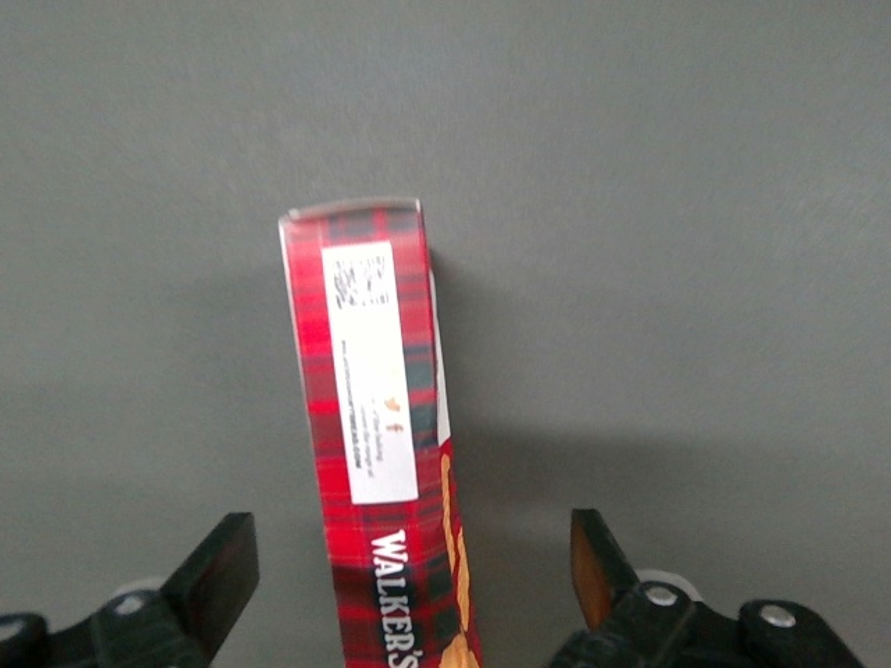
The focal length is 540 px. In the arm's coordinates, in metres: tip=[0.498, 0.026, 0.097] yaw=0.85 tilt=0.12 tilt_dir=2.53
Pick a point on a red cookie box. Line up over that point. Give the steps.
Red cookie box: at (372, 433)
Spot straight below the gripper: (409, 514)
Gap right in the picture ~ -0.009 m
Gap up in the picture ~ 0.027 m
Picture right, in the arm's axes = (cos(yaw), sin(yaw)) = (cos(0.85), sin(0.85)) = (0.660, 0.751)
Picture up, in the arm's axes = (-sin(yaw), cos(yaw)) = (-0.751, 0.660)
Move = gap right * picture right + gap up * picture up = -0.009 * (0.660, 0.751) + 0.027 * (-0.751, 0.660) = (-0.026, 0.011) m
New position = tip + move = (0.498, 0.026) + (-0.026, 0.011) = (0.472, 0.037) m
Length of the move = sqrt((-0.026)**2 + 0.011**2) = 0.028 m
Lined up before moving (within 0.02 m)? 0.028 >= 0.02, so no
